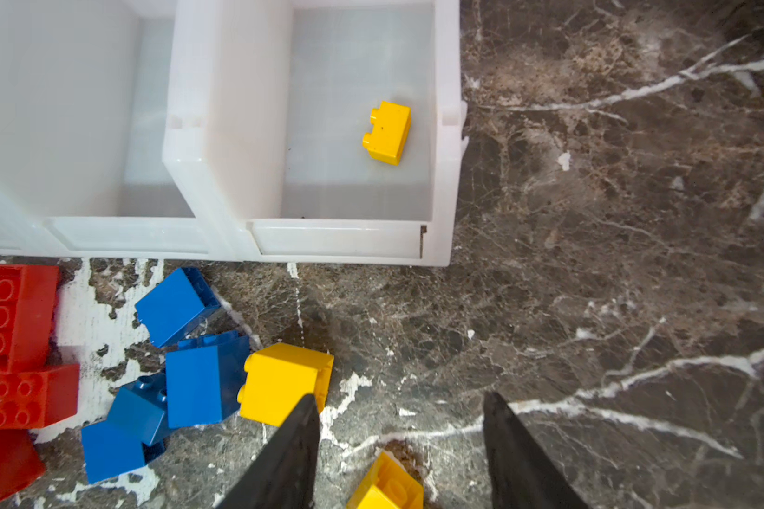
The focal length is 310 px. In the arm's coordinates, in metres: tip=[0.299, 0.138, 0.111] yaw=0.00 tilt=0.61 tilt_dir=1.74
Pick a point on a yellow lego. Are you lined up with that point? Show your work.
Yellow lego: at (390, 119)
Going straight down, the gripper lands at: (414, 342)
Offset right in the image ~ -0.012 m
Offset up in the image ~ 0.129 m
Image right, in the arm's axes = (cos(yaw), sin(yaw)) = (cos(0.00), sin(0.00)) = (1.000, 0.000)
Image up, in the arm's axes = (-sin(yaw), cos(yaw)) = (0.000, 1.000)
Move = offset right * image right + offset up * image up = -0.012 * (1.000, 0.000) + 0.129 * (0.000, 1.000) = (-0.012, 0.129) m
Goal = tip + move = (0.299, 0.138) + (-0.012, 0.129) = (0.287, 0.267) m
Distance to move = sqrt((-0.012)**2 + 0.129**2) = 0.130 m
Lined up (within 0.02 m)? 0.130 >= 0.02, so no
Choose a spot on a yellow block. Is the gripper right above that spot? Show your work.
Yellow block: at (390, 490)
Going straight down, the gripper lands at: (414, 342)
Offset right in the image ~ -0.011 m
Offset up in the image ~ -0.067 m
Image right, in the arm's axes = (cos(yaw), sin(yaw)) = (cos(0.00), sin(0.00)) = (1.000, 0.000)
Image up, in the arm's axes = (-sin(yaw), cos(yaw)) = (0.000, 1.000)
Move = offset right * image right + offset up * image up = -0.011 * (1.000, 0.000) + (-0.067) * (0.000, 1.000) = (-0.011, -0.067) m
Goal = tip + move = (0.299, 0.138) + (-0.011, -0.067) = (0.288, 0.071) m
Distance to move = sqrt((-0.011)**2 + (-0.067)**2) = 0.068 m
Lined up (within 0.02 m)? 0.068 >= 0.02, so no
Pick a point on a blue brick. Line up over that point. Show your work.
Blue brick: at (204, 368)
Going straight down, the gripper lands at: (414, 342)
Offset right in the image ~ -0.116 m
Offset up in the image ~ -0.010 m
Image right, in the arm's axes = (cos(yaw), sin(yaw)) = (cos(0.00), sin(0.00)) = (1.000, 0.000)
Image up, in the arm's axes = (-sin(yaw), cos(yaw)) = (0.000, 1.000)
Move = offset right * image right + offset up * image up = -0.116 * (1.000, 0.000) + (-0.010) * (0.000, 1.000) = (-0.116, -0.010) m
Goal = tip + move = (0.299, 0.138) + (-0.116, -0.010) = (0.183, 0.128) m
Distance to move = sqrt((-0.116)**2 + (-0.010)**2) = 0.116 m
Lined up before moving (within 0.02 m)? 0.116 >= 0.02, so no
